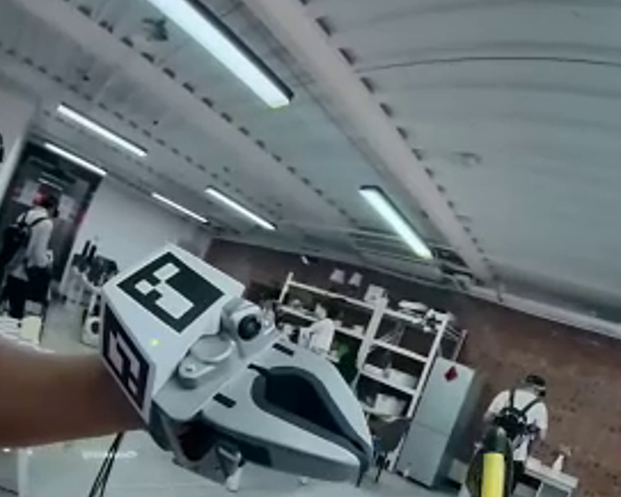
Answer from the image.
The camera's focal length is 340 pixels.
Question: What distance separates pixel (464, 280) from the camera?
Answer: around 476.1 cm

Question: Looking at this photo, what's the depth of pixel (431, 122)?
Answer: around 274.6 cm

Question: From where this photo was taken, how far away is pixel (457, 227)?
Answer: around 404.7 cm

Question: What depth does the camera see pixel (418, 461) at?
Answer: around 368.6 cm

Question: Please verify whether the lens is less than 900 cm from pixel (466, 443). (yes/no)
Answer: yes

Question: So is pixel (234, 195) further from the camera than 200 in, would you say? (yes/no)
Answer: yes

